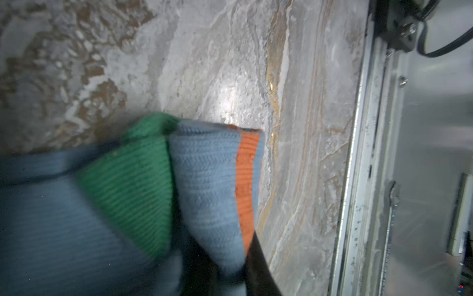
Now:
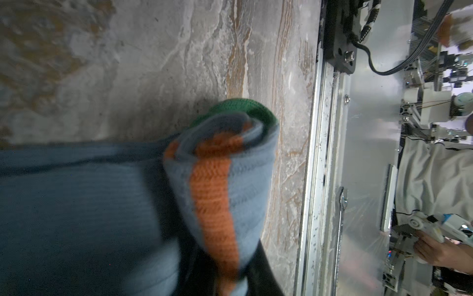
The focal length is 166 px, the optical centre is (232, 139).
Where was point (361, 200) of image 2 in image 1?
[419, 207]
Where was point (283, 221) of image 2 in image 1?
[320, 201]
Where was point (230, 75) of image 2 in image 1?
[271, 39]
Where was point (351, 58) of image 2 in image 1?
[410, 32]
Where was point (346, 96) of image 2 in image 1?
[401, 77]
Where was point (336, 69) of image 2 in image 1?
[390, 46]
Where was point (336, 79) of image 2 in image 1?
[389, 57]
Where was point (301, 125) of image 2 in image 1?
[345, 102]
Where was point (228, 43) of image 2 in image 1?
[270, 8]
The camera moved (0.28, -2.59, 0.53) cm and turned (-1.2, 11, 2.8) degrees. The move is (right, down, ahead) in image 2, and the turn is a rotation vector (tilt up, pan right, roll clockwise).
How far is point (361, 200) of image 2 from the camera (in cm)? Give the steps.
Same point in image 1: (419, 207)
Lens distortion: small
With the camera's turn undone = (419, 207) rotated by (1.2, -11, -2.8) degrees = (360, 185)
Shift in y = 185 − 200 = -15 px
Pixels from centre = 185 − 139 = 46 px
Depth = (focal length × move down − pixels from centre × move ahead) / shift = (166 × (-2.59) − 46 × 0.53) / (-15) = (-429.94 − 24.38) / (-15) = -454.32 / (-15) = 30.3 cm
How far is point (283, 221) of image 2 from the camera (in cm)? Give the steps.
Same point in image 1: (320, 201)
Lens distortion: small, but non-square pixels can throw off triangulation
Depth ≈ 15.3 cm
